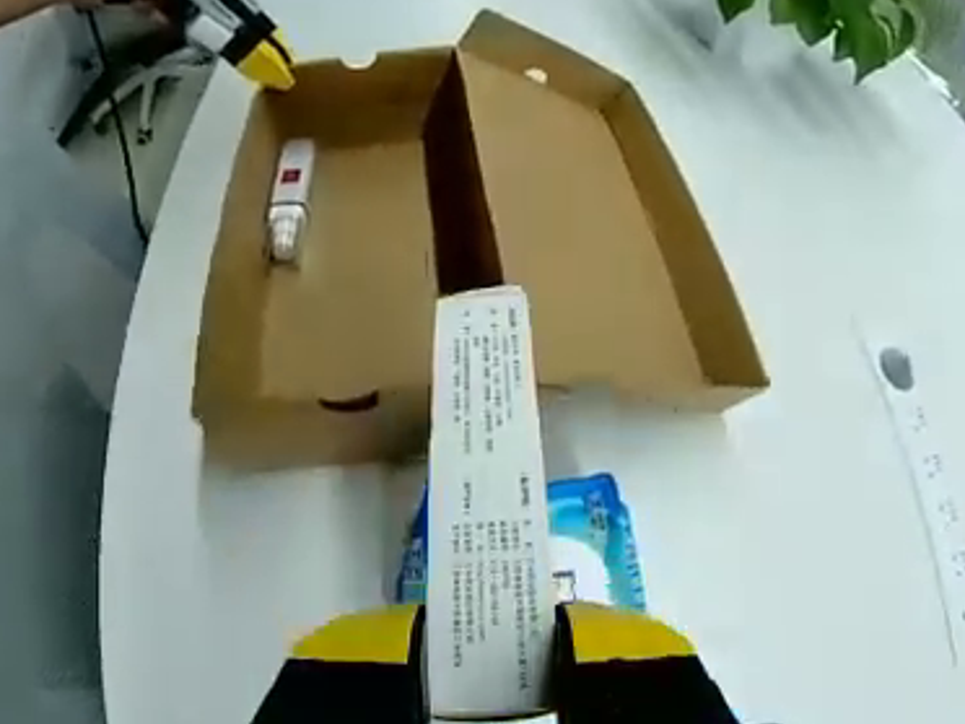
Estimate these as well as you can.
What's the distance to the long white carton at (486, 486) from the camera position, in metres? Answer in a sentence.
The z-distance from the camera to the long white carton at (486, 486) is 0.122 metres.
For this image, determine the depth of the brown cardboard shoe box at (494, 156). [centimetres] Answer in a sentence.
The z-distance from the camera to the brown cardboard shoe box at (494, 156) is 31.5 centimetres.
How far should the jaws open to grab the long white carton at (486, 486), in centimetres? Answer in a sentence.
A grasp on the long white carton at (486, 486) requires a jaw opening of about 2.6 centimetres.
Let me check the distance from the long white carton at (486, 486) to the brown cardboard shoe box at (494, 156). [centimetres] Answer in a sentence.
Measured in 3D, the distance from the long white carton at (486, 486) to the brown cardboard shoe box at (494, 156) is 24.7 centimetres.
